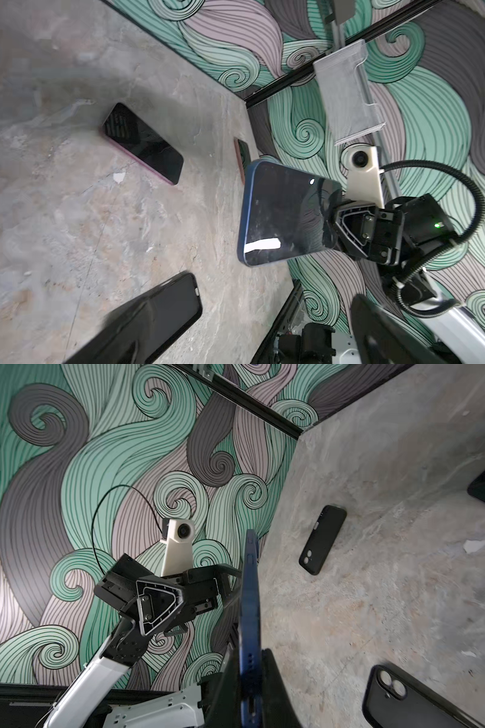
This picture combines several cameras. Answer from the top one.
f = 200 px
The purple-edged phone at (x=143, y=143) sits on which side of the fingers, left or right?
left
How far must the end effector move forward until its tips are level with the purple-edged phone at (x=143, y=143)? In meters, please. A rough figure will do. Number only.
0.29
